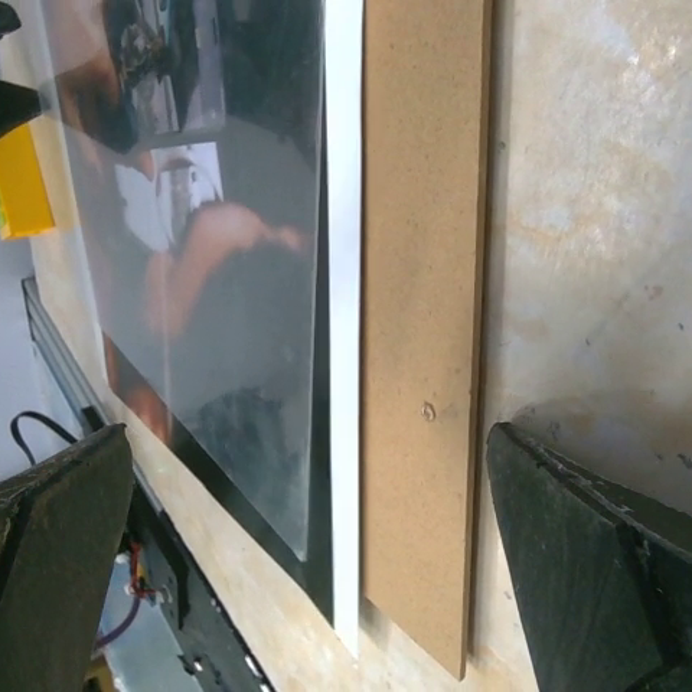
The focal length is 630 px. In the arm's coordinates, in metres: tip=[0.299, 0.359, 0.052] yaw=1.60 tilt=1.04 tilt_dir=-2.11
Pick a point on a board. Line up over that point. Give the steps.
Board: at (423, 332)
Where the gripper would land: (414, 400)
Gap right in the picture ≈ 0.003 m
Gap up in the picture ≈ 0.021 m
Picture right, in the arm's axes = (cos(yaw), sin(yaw)) = (cos(1.60), sin(1.60)) = (-0.029, 1.000)
Picture up, in the arm's axes = (-sin(yaw), cos(yaw)) = (-1.000, -0.029)
Move = gap right * picture right + gap up * picture up = 0.003 * (-0.029, 1.000) + 0.021 * (-1.000, -0.029) = (-0.021, 0.002) m
Goal = tip + move = (0.299, 0.359) + (-0.021, 0.002) = (0.278, 0.361) m
Distance to move = sqrt((-0.021)^2 + 0.002^2) = 0.021 m
Lined up before moving (within 0.02 m)? 0.021 >= 0.02, so no
